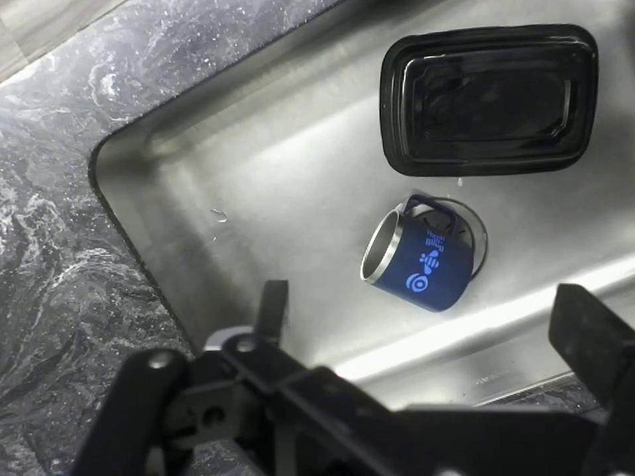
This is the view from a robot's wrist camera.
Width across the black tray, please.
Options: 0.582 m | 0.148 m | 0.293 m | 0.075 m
0.148 m
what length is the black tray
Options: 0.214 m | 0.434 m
0.214 m
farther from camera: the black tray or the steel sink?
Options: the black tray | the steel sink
the steel sink
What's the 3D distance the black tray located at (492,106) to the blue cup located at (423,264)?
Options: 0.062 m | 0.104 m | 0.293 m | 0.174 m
0.174 m
